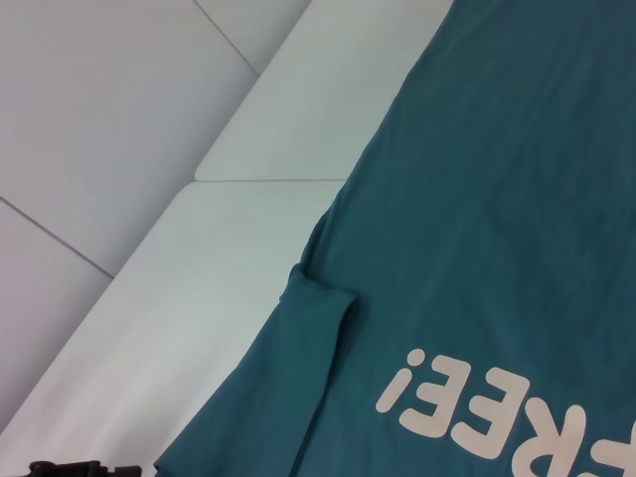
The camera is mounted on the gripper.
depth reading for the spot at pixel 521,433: 342 millimeters.
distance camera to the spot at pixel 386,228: 527 millimeters.
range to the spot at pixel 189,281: 695 millimeters.
